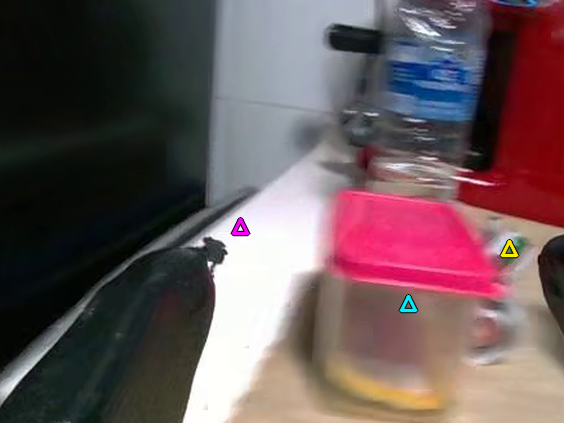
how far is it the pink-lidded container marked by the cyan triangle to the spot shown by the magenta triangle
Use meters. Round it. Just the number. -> 0.21
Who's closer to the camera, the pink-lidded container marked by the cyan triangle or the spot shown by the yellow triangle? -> pink-lidded container marked by the cyan triangle
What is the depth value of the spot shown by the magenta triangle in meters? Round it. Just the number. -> 0.39
